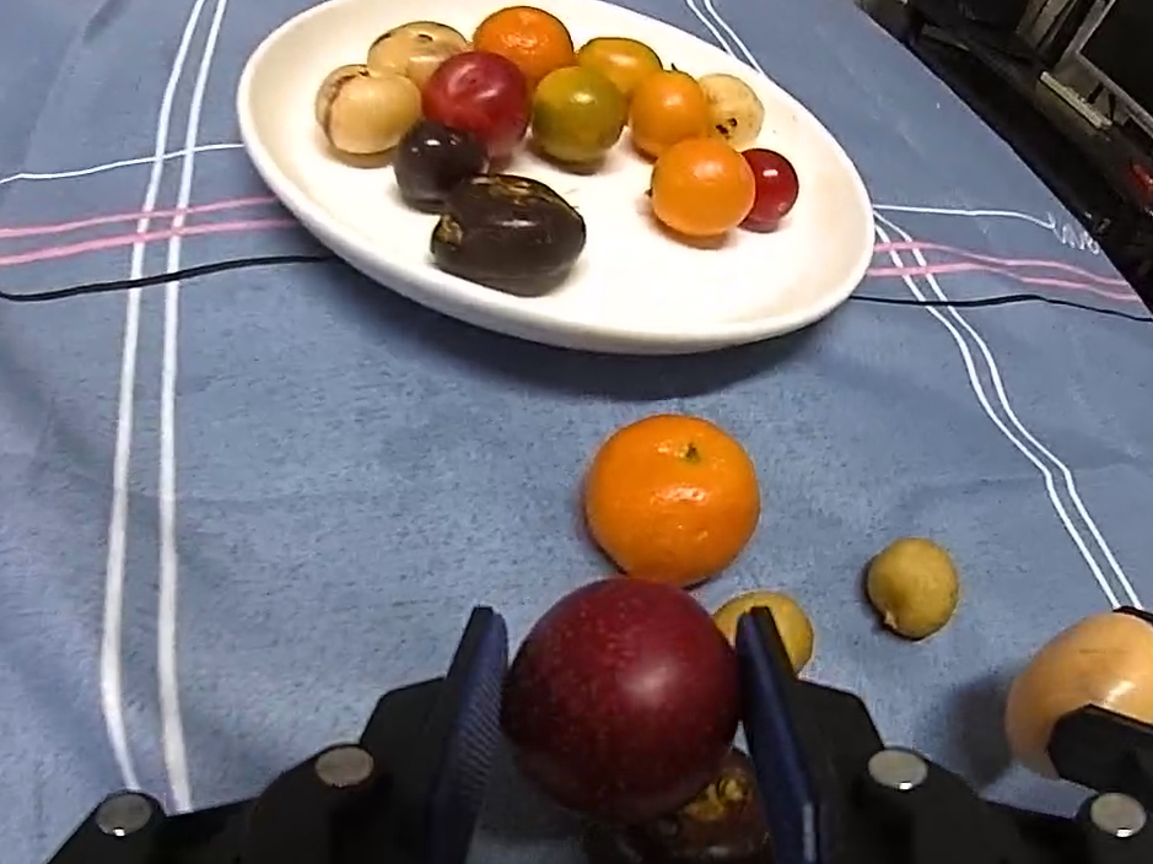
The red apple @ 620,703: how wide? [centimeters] Approx. 3.5 cm.
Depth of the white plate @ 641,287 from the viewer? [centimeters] Approx. 25.9 cm.
